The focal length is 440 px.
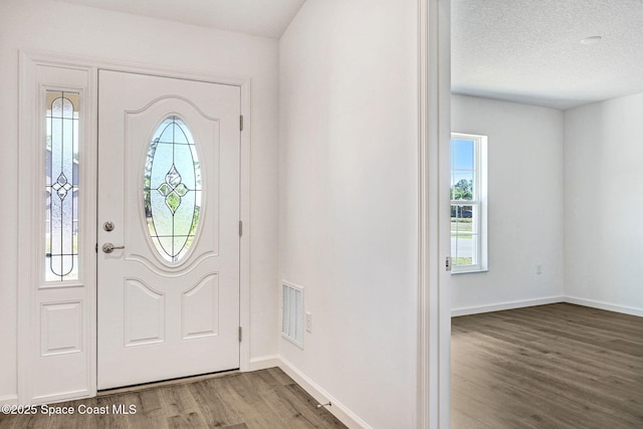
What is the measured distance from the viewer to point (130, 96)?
2.98 m

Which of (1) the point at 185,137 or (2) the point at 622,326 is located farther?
(2) the point at 622,326

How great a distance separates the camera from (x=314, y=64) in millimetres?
2826

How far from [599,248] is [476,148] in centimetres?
204

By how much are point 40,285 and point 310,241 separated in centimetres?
170

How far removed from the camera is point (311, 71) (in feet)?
9.41

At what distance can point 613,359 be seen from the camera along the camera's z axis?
11.8 feet

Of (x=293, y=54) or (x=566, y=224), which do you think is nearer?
(x=293, y=54)

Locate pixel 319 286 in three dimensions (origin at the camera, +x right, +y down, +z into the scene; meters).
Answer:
(-0.01, 0.45, 2.73)

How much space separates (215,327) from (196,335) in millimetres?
141

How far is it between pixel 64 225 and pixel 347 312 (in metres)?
1.88

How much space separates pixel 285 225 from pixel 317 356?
985 millimetres

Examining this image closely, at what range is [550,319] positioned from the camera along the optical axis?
4.94 metres

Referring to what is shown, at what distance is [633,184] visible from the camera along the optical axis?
522cm

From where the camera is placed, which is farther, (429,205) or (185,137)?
(185,137)

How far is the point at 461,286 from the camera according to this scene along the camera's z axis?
16.8ft

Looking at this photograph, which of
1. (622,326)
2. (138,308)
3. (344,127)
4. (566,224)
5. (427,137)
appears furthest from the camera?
(566,224)

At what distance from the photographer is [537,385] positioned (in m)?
3.03

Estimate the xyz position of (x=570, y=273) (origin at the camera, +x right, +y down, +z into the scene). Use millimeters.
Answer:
(3323, 792, 5898)

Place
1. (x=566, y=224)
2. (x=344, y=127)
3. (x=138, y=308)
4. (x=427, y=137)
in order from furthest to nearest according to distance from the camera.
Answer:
(x=566, y=224), (x=138, y=308), (x=344, y=127), (x=427, y=137)

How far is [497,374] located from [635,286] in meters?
3.04

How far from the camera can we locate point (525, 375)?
3229 mm

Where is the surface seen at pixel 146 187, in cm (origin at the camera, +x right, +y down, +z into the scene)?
(-120, -19, 303)
